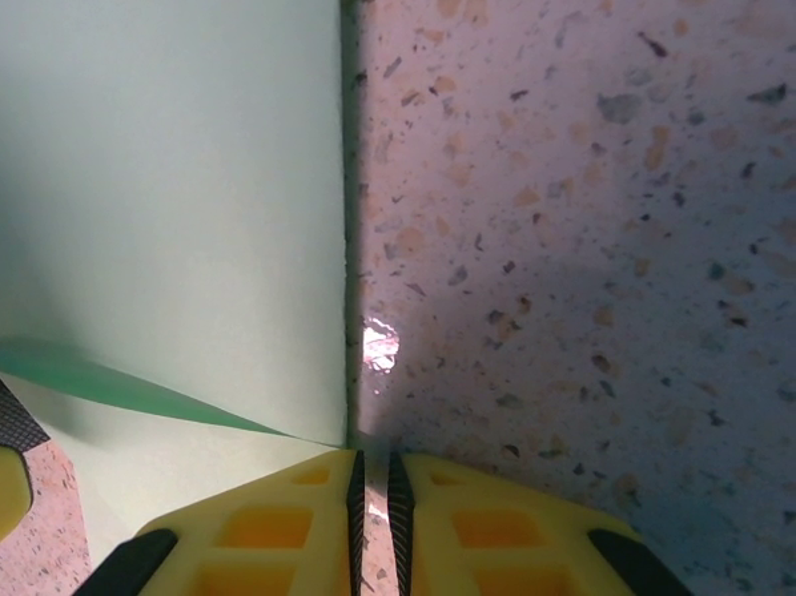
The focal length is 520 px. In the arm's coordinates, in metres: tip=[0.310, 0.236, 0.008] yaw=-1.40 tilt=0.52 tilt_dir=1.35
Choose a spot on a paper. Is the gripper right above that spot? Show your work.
Paper: at (144, 107)
Going straight down, the gripper lands at: (384, 470)
Error right in the picture ≈ -0.045 m
Error up in the picture ≈ 0.065 m
Picture right, in the arm's axes = (cos(yaw), sin(yaw)) = (cos(-1.40), sin(-1.40)) = (0.170, -0.985)
Picture up, in the arm's axes = (-sin(yaw), cos(yaw)) = (0.985, 0.170)
Move = error right × picture right + error up × picture up = -0.045 × (0.170, -0.985) + 0.065 × (0.985, 0.170) = (0.056, 0.055) m
Target = tip + move = (0.310, 0.236) + (0.056, 0.055) = (0.366, 0.291) m
Distance to move = √(0.056² + 0.055²) = 0.078 m
Lined up (within 0.02 m)? 0.078 ≥ 0.02, so no
